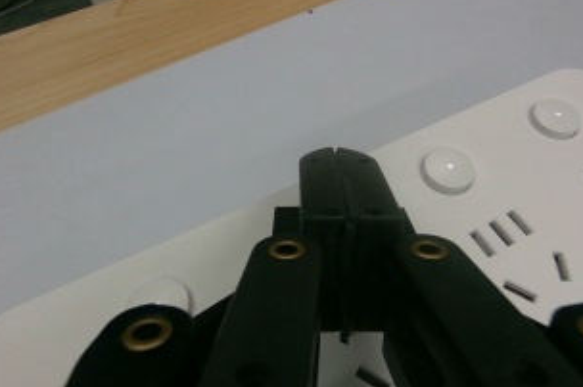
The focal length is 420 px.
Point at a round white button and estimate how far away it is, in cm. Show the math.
Pixel: (555, 115)
Opposite edges: (530, 119), (580, 119)
Size in the image = 580 - 530 = 50 px
True size ≈ 1.5 cm
Depth = focal length * true size / size in the image = 420 * 1.5 / 50 = 12.6 cm
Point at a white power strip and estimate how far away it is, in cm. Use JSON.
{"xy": [555, 179], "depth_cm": 11.8}
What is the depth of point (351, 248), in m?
0.081
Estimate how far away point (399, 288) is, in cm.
7.4
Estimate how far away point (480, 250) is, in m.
0.106
